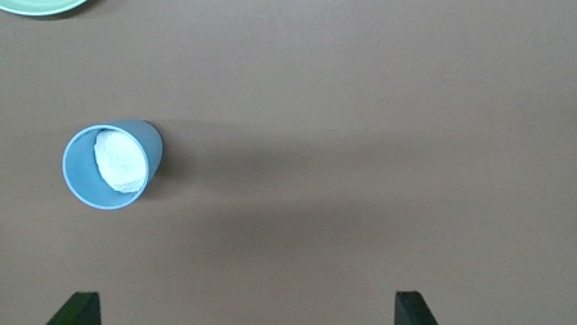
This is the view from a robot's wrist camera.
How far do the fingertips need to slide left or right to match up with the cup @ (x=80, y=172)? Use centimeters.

left by 18.7 cm

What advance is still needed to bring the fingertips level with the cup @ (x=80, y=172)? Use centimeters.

roughly 32.4 cm

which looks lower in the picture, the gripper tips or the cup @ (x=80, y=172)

the gripper tips

